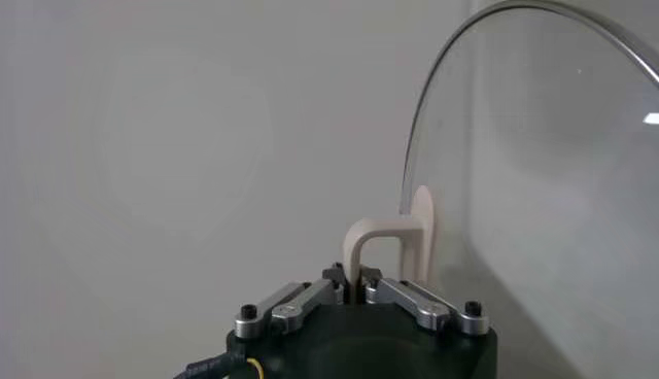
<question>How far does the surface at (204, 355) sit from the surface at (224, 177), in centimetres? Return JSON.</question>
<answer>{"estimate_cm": 39}</answer>
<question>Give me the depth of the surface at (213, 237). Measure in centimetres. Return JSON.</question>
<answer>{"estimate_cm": 63}</answer>
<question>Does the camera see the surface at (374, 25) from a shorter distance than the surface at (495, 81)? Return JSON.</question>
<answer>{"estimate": false}</answer>
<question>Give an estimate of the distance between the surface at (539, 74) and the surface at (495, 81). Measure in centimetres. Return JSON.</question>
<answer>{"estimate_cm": 9}</answer>
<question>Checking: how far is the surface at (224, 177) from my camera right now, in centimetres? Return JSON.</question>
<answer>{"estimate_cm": 60}</answer>
